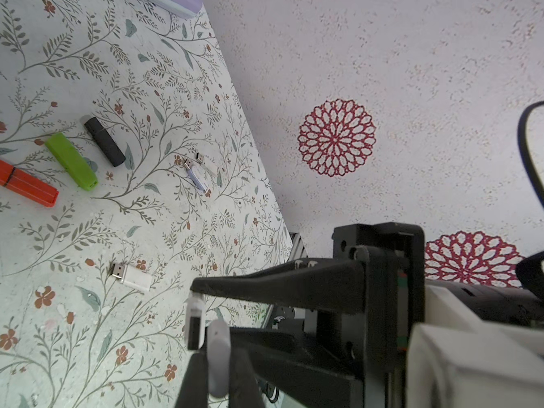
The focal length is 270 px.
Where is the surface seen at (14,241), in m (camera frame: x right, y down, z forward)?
(-0.203, 0.028, 0.184)

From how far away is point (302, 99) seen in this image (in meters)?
0.684

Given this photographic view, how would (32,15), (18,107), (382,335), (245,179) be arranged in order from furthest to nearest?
1. (245,179)
2. (32,15)
3. (18,107)
4. (382,335)

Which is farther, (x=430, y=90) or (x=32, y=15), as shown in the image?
(x=430, y=90)

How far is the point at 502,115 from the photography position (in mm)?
612

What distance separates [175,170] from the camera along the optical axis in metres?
0.373

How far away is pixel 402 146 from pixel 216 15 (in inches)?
20.46

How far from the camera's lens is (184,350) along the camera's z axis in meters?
0.320

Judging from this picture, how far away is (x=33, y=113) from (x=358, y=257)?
284 millimetres

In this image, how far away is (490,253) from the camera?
2.354 ft

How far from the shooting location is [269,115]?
0.717m

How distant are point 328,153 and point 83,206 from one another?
58.9 cm

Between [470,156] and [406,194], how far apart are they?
0.134m

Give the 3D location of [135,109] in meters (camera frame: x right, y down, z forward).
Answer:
(-0.175, -0.113, 0.326)

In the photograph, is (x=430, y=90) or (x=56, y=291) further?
(x=430, y=90)

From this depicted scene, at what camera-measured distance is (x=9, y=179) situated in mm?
184

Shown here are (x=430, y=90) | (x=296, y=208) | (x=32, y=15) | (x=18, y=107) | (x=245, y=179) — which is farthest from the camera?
(x=296, y=208)

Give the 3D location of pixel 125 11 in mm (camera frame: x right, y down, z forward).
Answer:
(-198, -245, 347)

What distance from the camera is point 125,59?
0.328 m

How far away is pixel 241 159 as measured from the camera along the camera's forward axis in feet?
1.887

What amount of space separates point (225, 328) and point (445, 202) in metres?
0.727

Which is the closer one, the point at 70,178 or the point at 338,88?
the point at 70,178

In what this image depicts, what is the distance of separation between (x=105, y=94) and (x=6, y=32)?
0.095 meters
